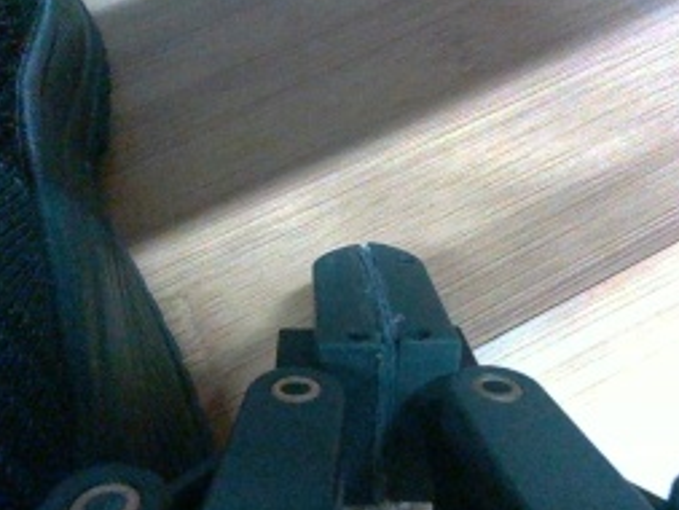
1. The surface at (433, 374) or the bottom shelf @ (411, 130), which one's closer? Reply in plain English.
The surface at (433, 374) is closer.
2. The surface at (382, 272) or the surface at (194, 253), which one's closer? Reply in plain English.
The surface at (382, 272) is closer.
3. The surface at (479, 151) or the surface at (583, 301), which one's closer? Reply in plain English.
The surface at (583, 301) is closer.
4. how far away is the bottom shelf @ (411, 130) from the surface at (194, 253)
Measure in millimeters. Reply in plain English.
I'd say 60 millimetres.
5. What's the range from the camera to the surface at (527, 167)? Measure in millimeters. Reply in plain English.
134 millimetres, roughly.
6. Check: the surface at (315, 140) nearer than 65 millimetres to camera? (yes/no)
No.
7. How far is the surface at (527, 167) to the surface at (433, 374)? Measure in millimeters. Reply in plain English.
72 millimetres or so.
